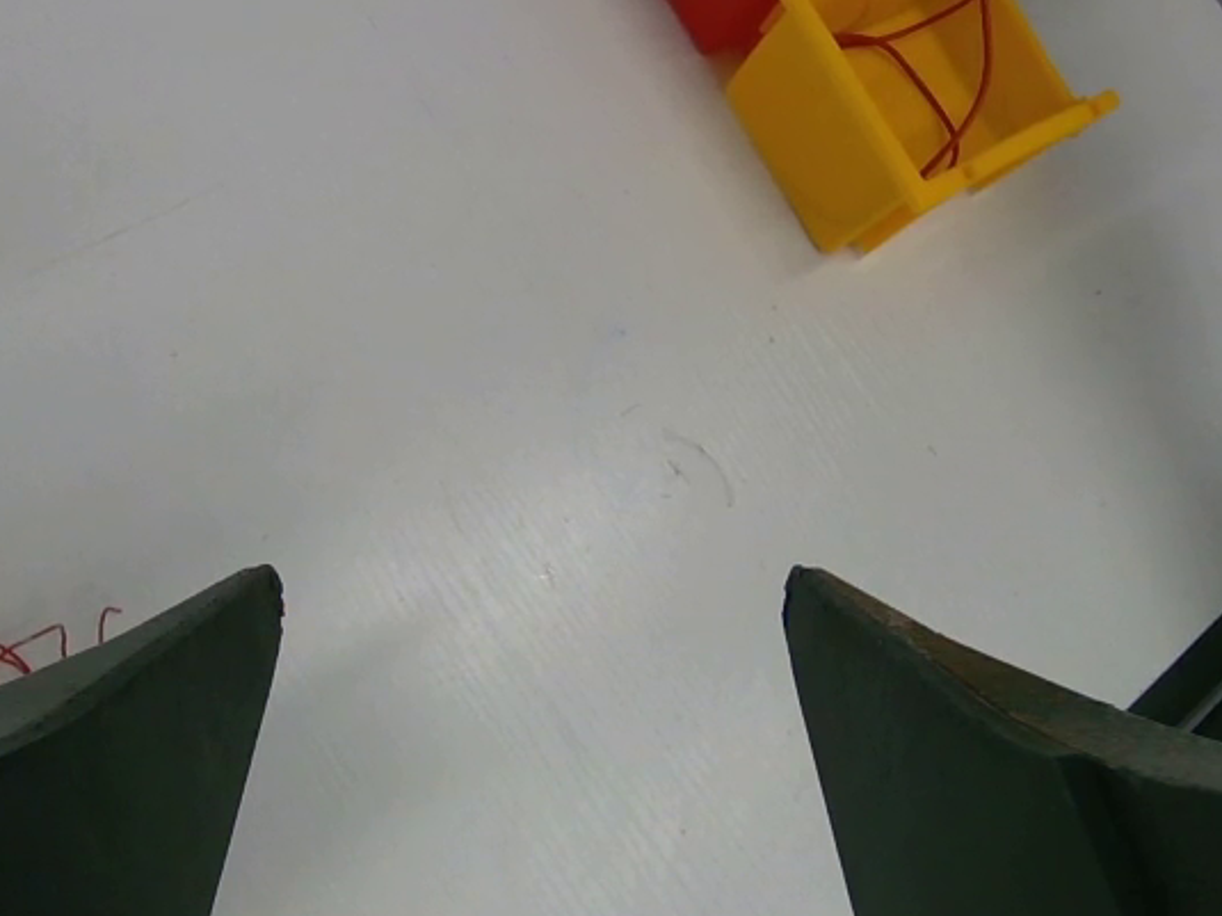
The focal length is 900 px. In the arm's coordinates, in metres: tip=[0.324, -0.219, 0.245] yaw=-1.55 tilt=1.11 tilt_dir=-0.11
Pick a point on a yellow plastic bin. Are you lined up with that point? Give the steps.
Yellow plastic bin: at (846, 133)
Going straight down, the gripper lands at: (392, 639)
Error right in the image ≈ 0.188 m
Error up in the image ≈ 0.224 m
Image right, in the arm's axes = (cos(yaw), sin(yaw)) = (cos(-1.55), sin(-1.55)) = (0.021, -1.000)
Image up, in the arm's axes = (-sin(yaw), cos(yaw)) = (1.000, 0.021)
Move = error right * image right + error up * image up = 0.188 * (0.021, -1.000) + 0.224 * (1.000, 0.021) = (0.228, -0.183) m
Goal = tip + move = (0.324, -0.219) + (0.228, -0.183) = (0.552, -0.402) m
Length of the move = sqrt(0.228^2 + (-0.183)^2) = 0.292 m
Lined up (within 0.02 m)? 0.292 >= 0.02, so no
